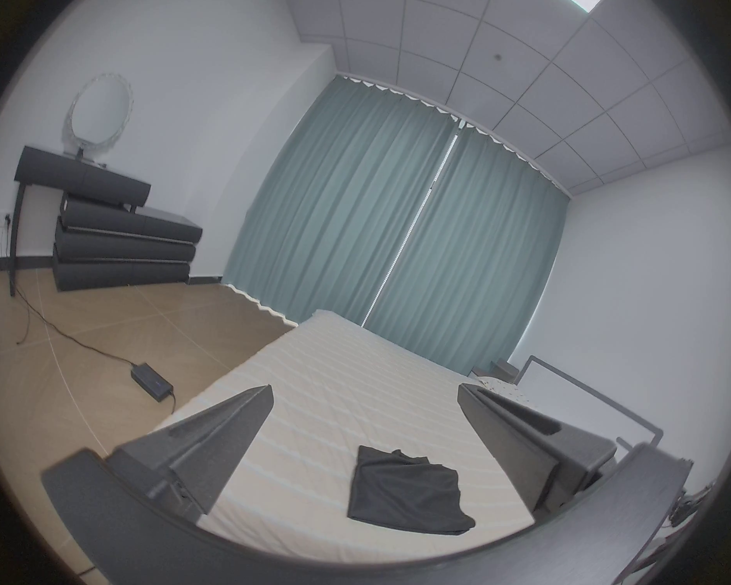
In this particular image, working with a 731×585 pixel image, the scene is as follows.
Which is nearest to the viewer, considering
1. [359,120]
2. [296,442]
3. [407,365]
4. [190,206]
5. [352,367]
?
[296,442]

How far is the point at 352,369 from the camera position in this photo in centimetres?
87.5

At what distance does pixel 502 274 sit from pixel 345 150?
2.07m

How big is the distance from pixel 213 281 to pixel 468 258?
2680 millimetres

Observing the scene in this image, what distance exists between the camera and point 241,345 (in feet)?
4.17

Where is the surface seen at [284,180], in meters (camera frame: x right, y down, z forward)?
(-0.845, -1.178, 1.861)

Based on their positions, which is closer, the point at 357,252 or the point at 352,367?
the point at 352,367

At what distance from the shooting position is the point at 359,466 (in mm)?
376

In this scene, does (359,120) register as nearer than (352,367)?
No

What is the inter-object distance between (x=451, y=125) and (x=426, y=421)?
8.746 feet

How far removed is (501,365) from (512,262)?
1132mm

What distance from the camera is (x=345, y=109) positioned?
5.747 ft

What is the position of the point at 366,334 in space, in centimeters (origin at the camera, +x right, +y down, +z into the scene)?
(1.1, 32.4, 152.0)

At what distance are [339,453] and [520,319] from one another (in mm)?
2325

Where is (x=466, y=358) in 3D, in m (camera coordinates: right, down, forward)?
(1.075, 0.702, 1.962)

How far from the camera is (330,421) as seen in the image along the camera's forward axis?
0.51m

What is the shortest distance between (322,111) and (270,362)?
255.7 centimetres

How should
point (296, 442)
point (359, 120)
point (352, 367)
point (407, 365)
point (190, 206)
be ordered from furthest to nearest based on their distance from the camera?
point (359, 120), point (190, 206), point (407, 365), point (352, 367), point (296, 442)

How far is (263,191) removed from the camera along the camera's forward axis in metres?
1.88

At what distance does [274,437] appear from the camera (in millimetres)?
372

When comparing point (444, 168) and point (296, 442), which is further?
point (444, 168)

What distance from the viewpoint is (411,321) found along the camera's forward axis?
194.3cm

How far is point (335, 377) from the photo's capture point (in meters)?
0.75
